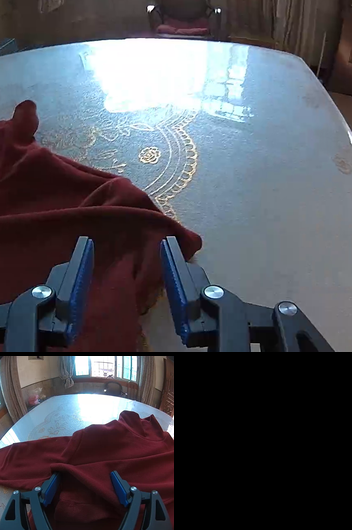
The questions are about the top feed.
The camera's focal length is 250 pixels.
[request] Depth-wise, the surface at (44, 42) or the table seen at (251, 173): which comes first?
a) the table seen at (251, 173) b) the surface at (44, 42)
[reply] a)
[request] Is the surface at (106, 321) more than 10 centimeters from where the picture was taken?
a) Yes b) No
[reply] a)
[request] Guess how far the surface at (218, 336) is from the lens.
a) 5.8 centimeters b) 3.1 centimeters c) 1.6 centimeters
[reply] a)
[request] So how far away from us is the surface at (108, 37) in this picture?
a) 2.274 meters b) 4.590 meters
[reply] a)
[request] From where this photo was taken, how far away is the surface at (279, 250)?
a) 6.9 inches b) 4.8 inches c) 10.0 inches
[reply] a)
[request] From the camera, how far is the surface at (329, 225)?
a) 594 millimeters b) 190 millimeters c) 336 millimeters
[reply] b)
